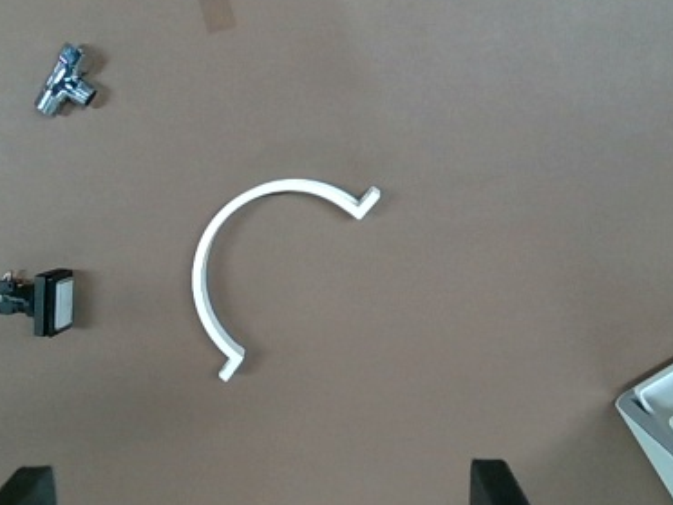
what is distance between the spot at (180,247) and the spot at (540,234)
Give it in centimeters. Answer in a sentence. The segment joining the spot at (180,247) and the spot at (540,234) has a length of 30 centimeters.
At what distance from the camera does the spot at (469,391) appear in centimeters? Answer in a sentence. The camera is separated from the spot at (469,391) by 60 centimeters.
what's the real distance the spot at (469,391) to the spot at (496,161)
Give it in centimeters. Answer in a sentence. The direct distance between the spot at (469,391) and the spot at (496,161) works out to 19 centimeters.
